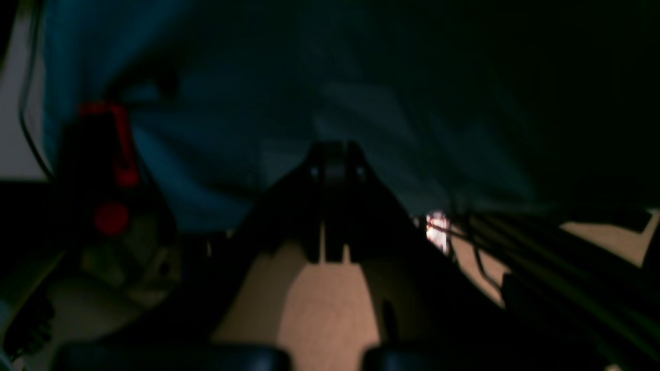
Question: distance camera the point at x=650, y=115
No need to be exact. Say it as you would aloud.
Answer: One hundred forty-two millimetres

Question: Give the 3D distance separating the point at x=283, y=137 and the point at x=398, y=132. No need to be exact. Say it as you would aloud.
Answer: Seventy millimetres

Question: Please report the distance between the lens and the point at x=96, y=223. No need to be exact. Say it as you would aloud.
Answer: One hundred fifty-eight millimetres

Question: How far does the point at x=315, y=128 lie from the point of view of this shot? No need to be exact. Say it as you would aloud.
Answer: One hundred sixty-nine millimetres

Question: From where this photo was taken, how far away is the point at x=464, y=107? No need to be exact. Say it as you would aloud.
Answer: One hundred fifty-six millimetres

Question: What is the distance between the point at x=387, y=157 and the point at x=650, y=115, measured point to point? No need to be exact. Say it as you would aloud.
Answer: One hundred thirty-seven millimetres

